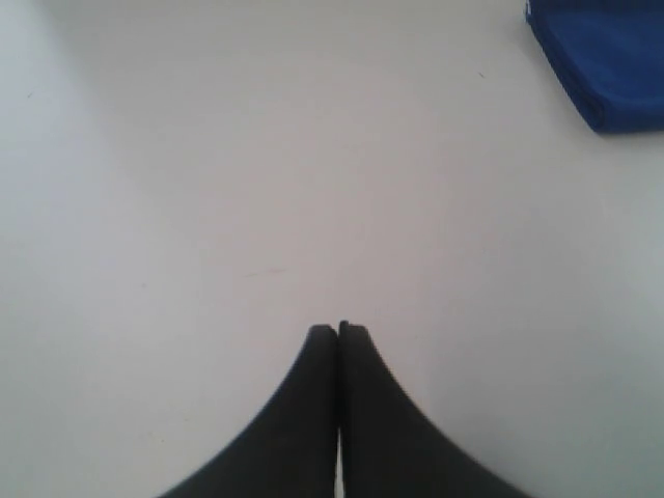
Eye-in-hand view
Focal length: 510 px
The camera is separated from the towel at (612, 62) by 362 millimetres.
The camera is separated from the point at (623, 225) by 274 millimetres.
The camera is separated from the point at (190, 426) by 220 millimetres.
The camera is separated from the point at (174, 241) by 298 millimetres.
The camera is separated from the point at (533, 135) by 334 millimetres.
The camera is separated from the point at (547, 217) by 284 millimetres.
